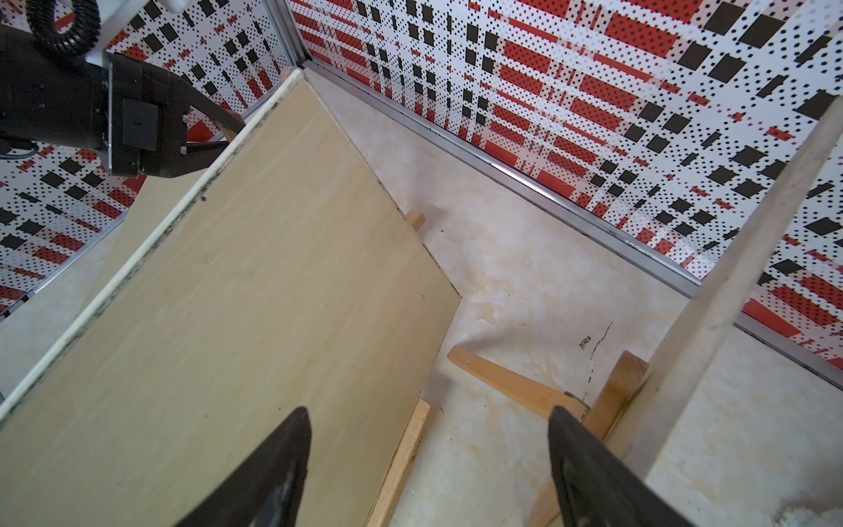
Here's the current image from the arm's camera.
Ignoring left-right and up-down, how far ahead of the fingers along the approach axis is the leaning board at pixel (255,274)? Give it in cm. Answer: Close to 9.0 centimeters.
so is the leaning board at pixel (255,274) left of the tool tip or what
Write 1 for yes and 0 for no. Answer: 1
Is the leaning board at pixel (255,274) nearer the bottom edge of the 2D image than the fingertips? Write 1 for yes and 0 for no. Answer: 0.
